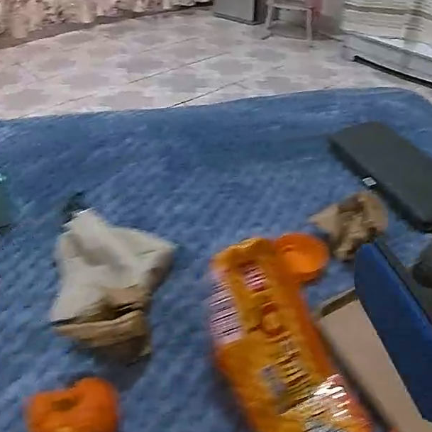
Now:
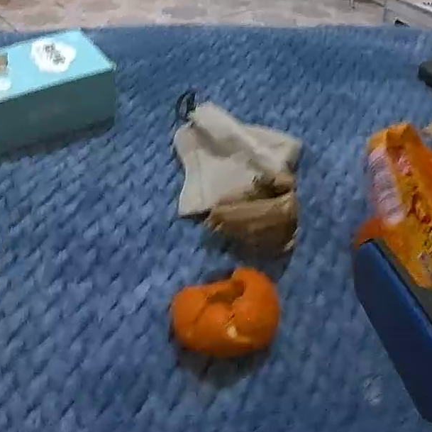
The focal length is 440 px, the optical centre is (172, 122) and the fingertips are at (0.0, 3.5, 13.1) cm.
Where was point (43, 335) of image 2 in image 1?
out of view
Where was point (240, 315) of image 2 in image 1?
[76, 421]
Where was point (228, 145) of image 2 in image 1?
[98, 255]
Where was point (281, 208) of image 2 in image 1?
[119, 327]
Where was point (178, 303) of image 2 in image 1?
[30, 406]
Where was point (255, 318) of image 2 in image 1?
[90, 424]
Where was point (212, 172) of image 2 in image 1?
[82, 281]
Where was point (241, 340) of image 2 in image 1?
out of view
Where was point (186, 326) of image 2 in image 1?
[34, 426]
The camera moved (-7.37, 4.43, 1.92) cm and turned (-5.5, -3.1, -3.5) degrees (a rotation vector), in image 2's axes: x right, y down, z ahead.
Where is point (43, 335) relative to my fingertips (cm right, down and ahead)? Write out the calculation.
Same point in image 1: out of view, so can't triangulate
Estimated depth: about 17.9 cm
Right of the camera: about -5.9 cm
Down from the camera: about 9.8 cm
Offset = (right, down, depth) - fingertips = (-5.9, 9.8, 17.9) - (0.0, 3.5, 13.1) = (-5.9, 6.3, 4.8) cm
Between the fingers? no
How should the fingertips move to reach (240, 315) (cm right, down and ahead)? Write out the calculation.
Same point in image 1: (76, 421)
Lens distortion: too large to triangulate
Estimated depth: about 16.8 cm
Right of the camera: about 2.8 cm
Down from the camera: about 8.0 cm
Offset = (right, down, depth) - fingertips = (2.8, 8.0, 16.8) - (0.0, 3.5, 13.1) = (2.8, 4.5, 3.7) cm
Between the fingers? no
